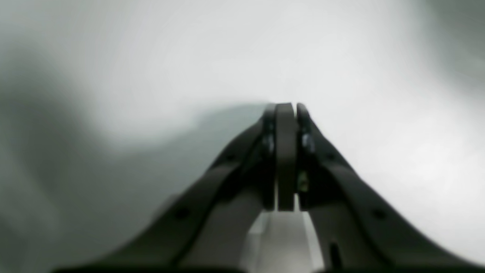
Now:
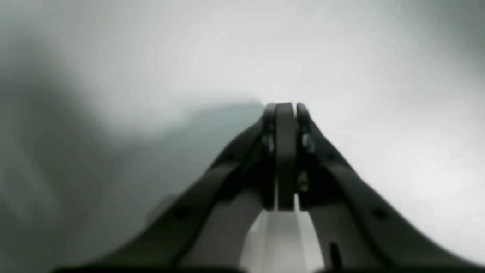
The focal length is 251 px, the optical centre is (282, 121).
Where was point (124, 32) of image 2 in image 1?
[55, 48]
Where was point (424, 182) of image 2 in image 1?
[382, 181]
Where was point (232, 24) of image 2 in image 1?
[168, 30]
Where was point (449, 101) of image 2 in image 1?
[402, 94]
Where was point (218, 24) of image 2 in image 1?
[154, 31]
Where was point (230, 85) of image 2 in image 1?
[171, 96]
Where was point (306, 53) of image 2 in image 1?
[249, 55]
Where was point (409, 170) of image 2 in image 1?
[365, 170]
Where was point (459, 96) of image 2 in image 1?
[412, 88]
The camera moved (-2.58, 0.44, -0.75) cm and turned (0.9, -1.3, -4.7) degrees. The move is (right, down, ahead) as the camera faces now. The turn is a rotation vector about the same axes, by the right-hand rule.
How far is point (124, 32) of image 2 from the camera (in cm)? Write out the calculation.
Same point in image 1: (55, 48)
Lens distortion: small
Without the rotation = (55, 48) rotated by (-0.9, 1.3, 4.7) degrees = (73, 36)
Parallax in x = 73 − 124 = -51 px
Pixels from centre = 73 − 282 = -209 px
Depth = (focal length × move right − pixels from centre × move ahead) / parallax = (251 × (-2.58) − (-209) × (-0.75)) / (-51) = (-647.58 − 156.75) / (-51) = -804.33 / (-51) = 15.8 cm
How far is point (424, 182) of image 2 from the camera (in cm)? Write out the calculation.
Same point in image 1: (382, 181)
Lens distortion: small
Without the rotation = (382, 181) rotated by (-0.9, 1.3, 4.7) degrees = (384, 194)
Parallax in x = 384 − 424 = -40 px
Pixels from centre = 384 − 282 = 102 px
Depth = (focal length × move right − pixels from centre × move ahead) / parallax = (251 × (-2.58) − 102 × (-0.75)) / (-40) = (-647.58 − (-76.5)) / (-40) = -571.08 / (-40) = 14.3 cm
